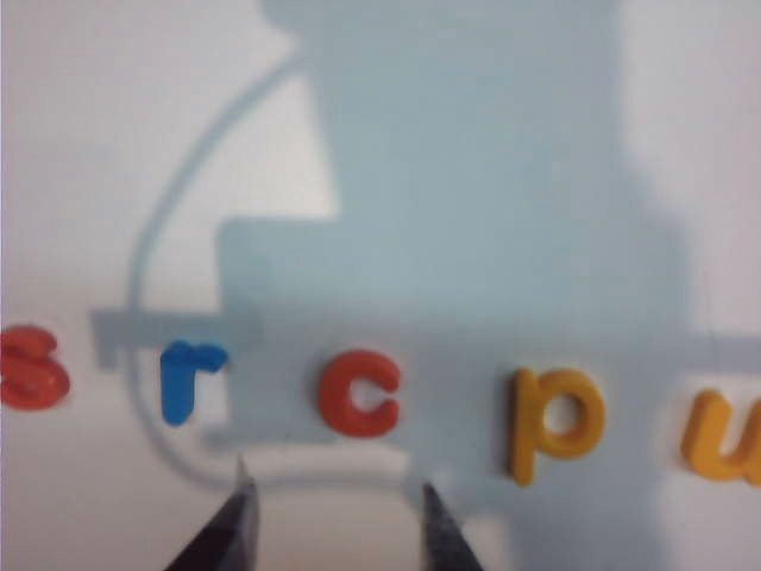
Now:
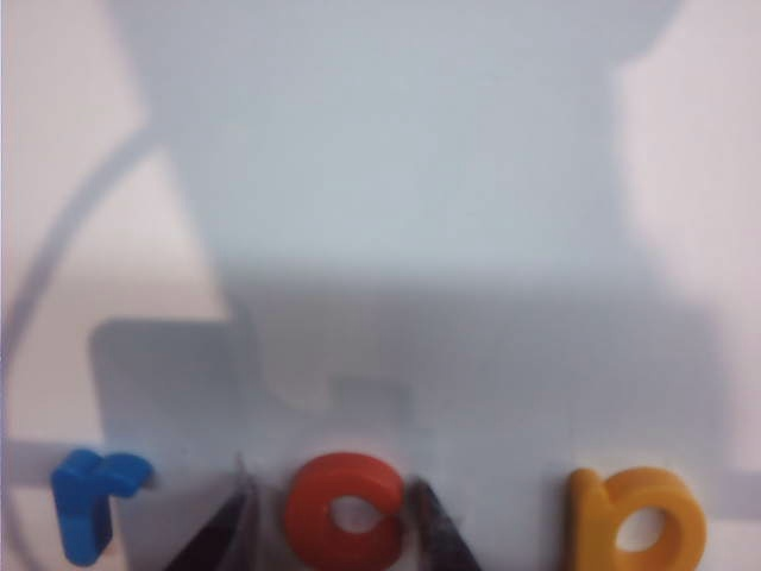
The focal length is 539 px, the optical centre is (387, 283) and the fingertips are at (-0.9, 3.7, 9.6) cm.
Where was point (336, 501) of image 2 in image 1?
[355, 382]
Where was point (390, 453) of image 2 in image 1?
[393, 353]
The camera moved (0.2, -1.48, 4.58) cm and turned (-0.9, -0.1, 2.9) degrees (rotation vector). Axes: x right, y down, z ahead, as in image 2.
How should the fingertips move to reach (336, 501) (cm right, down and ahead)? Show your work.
Same point in image 1: (355, 382)
Lens distortion: small
With the camera's turn undone = (355, 382) rotated by (0.9, 0.1, -2.9) degrees = (361, 375)
Parallax in y = 375 - 501 = -126 px
Pixels from centre = 375 - 283 = 92 px
Depth = (focal length * move down - pixels from centre * move ahead) / parallax = (539 * (-1.48) - 92 * 4.58) / (-126) = (-797.72 - 421.36) / (-126) = -1219.08 / (-126) = 9.7 cm
Right of the camera = (x - centre x) * depth / focal length = (336 - 387) * 9.7 / 539 = -0.9 cm
Down from the camera = (y - centre y) * depth / focal length = (501 - 283) * 9.7 / 539 = 3.9 cm
From the fingertips = (right, down, depth) - fingertips = (-0.9, 3.9, 9.7) - (-0.9, 3.7, 9.6) = (0.0, 0.2, 0.1) cm
Between the fingers? yes
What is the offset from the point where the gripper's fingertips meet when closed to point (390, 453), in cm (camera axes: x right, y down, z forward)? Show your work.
Same point in image 1: (393, 353)
Lens distortion: small
With the camera's turn undone = (393, 353) rotated by (0.9, 0.1, -2.9) degrees = (397, 344)
Parallax in y = 344 - 453 = -109 px
Pixels from centre = 344 - 283 = 61 px
Depth = (focal length * move down - pixels from centre * move ahead) / parallax = (539 * (-1.48) - 61 * 4.58) / (-109) = (-797.72 - 279.38) / (-109) = -1077.1 / (-109) = 9.9 cm
Right of the camera = (x - centre x) * depth / focal length = (390 - 387) * 9.9 / 539 = 0.1 cm
Down from the camera = (y - centre y) * depth / focal length = (453 - 283) * 9.9 / 539 = 3.1 cm
From the fingertips = (right, down, depth) - fingertips = (0.1, 3.1, 9.9) - (-0.9, 3.7, 9.6) = (1.0, -0.6, 0.3) cm
Between the fingers? maybe
